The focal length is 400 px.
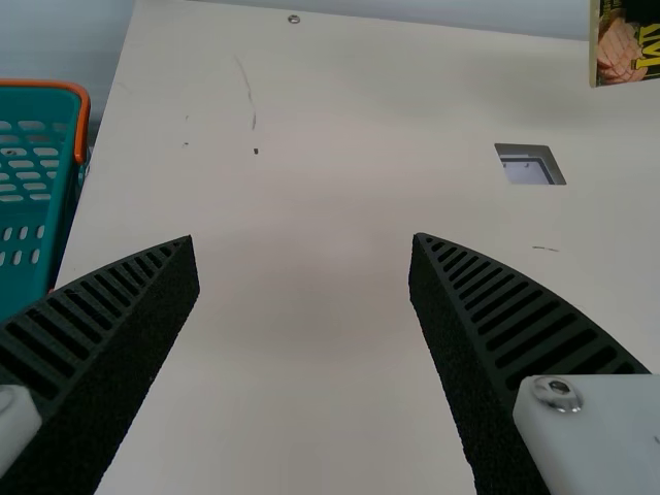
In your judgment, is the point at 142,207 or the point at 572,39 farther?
the point at 572,39

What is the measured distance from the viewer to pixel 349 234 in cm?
31.4

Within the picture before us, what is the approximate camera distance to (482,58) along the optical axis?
1.563 feet

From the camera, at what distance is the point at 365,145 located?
14.48 inches

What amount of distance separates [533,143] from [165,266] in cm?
40.4

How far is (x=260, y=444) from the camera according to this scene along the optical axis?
0.230 meters

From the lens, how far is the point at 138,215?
0.296 metres

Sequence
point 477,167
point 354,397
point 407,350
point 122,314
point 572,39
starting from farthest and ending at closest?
point 572,39, point 477,167, point 407,350, point 354,397, point 122,314

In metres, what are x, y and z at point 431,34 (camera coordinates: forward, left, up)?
(0.486, -0.123, 0.251)

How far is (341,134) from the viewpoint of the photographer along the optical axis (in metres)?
0.371

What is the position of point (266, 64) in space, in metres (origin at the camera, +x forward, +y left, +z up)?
(0.408, 0.065, 0.180)

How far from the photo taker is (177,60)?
1.286 feet

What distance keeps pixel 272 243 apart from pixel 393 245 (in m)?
0.093

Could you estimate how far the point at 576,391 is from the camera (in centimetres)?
6.6

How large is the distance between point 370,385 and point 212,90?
0.296m

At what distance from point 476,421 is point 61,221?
341 mm

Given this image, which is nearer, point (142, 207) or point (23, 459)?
point (23, 459)

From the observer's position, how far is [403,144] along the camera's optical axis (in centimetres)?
37.6

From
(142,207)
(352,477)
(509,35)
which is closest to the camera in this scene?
(352,477)

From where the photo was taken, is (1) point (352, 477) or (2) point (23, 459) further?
(1) point (352, 477)

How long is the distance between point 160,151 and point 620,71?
404 millimetres

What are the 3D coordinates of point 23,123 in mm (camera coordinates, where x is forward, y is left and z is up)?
(437, 337, 129)

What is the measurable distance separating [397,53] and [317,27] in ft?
0.315
